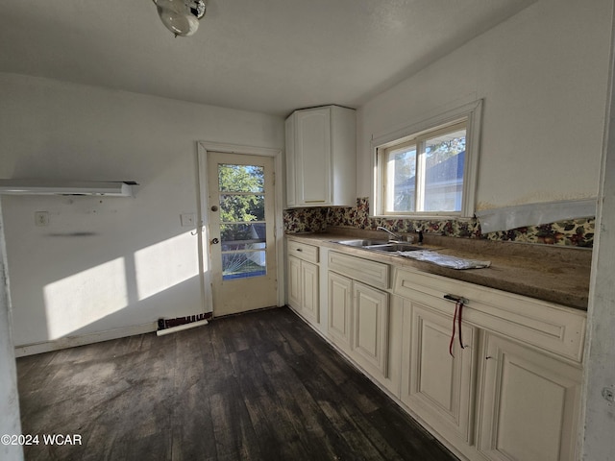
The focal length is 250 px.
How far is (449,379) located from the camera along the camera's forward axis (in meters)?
1.21

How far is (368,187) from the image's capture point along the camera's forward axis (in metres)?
2.55

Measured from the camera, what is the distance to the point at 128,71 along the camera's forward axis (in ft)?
6.37

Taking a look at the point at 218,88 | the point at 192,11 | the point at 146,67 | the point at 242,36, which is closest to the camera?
the point at 192,11

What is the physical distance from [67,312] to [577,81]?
12.5 ft

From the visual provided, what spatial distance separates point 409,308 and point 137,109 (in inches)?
110

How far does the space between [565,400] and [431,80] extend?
196 centimetres

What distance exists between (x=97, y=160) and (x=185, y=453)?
2.33 meters

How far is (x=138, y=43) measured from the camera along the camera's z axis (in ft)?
5.31

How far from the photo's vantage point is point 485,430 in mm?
1083

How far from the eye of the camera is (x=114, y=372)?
188 centimetres

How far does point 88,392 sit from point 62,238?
1.28 m

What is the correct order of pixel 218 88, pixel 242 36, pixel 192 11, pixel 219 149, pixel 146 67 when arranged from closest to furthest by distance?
pixel 192 11 < pixel 242 36 < pixel 146 67 < pixel 218 88 < pixel 219 149

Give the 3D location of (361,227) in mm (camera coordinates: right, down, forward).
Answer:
(571, -35, 2645)

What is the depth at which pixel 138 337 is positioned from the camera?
238 cm

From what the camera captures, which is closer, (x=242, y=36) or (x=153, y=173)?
(x=242, y=36)

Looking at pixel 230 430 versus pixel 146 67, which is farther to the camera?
pixel 146 67

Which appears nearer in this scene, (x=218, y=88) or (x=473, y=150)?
(x=473, y=150)

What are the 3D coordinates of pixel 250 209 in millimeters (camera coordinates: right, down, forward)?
(-648, -234, 2852)

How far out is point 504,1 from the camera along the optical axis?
1318 mm

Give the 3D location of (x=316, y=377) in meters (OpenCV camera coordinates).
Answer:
(0.06, 1.04, 1.78)

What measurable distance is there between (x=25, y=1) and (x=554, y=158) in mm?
2820

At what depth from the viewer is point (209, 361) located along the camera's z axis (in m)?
1.99
